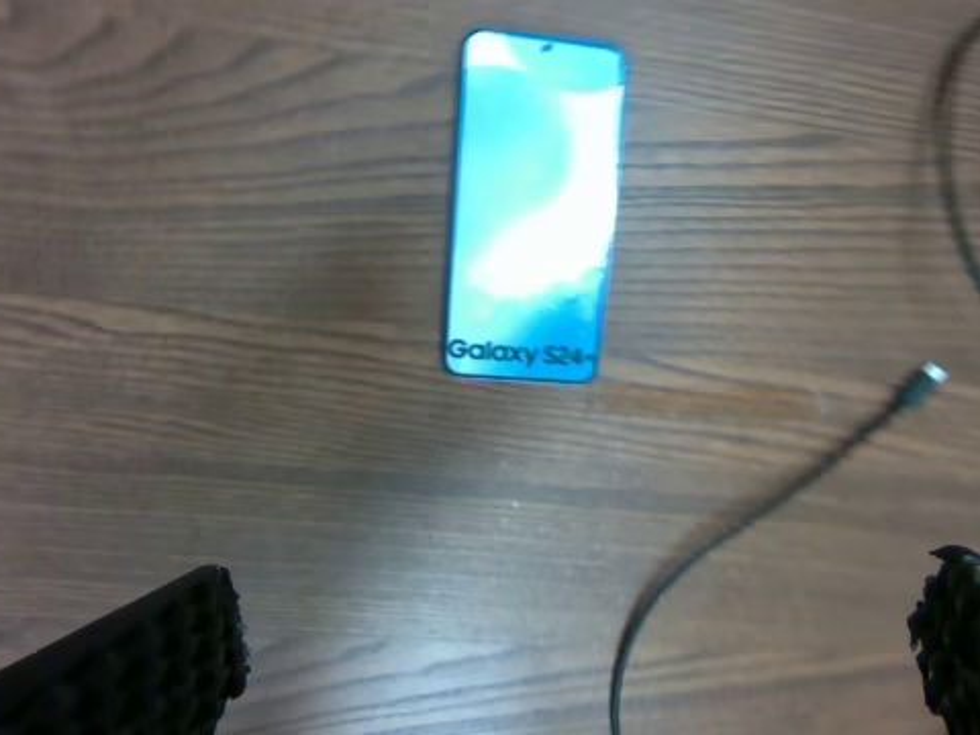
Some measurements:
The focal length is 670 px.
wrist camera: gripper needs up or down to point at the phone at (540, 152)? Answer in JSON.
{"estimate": "up"}
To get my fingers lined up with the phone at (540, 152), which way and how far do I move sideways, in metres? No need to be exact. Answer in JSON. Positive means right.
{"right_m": -0.01}
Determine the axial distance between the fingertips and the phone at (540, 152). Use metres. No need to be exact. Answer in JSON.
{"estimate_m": 0.25}
